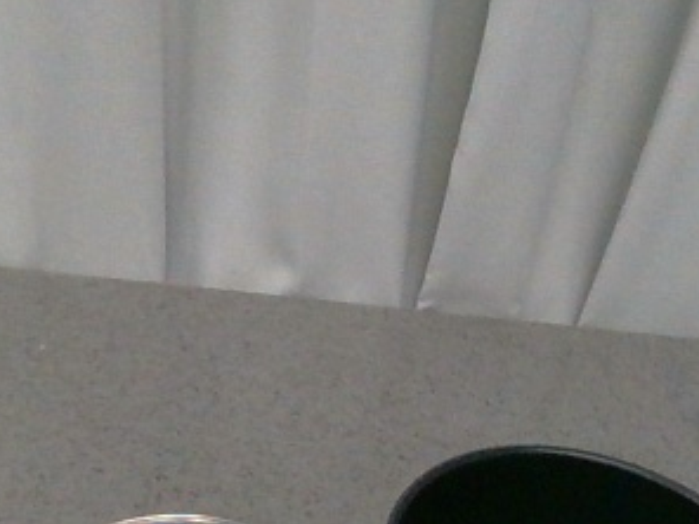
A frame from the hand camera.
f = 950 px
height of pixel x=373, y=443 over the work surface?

Around 0.0 cm.

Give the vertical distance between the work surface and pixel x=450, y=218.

Around 8.3 cm.

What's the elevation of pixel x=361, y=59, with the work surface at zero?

Around 18.6 cm.

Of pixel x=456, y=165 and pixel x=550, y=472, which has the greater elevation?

Pixel x=456, y=165.

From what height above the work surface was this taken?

Around 34.7 cm.

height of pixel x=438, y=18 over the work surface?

Around 21.4 cm.

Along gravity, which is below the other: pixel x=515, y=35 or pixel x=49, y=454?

Pixel x=49, y=454.

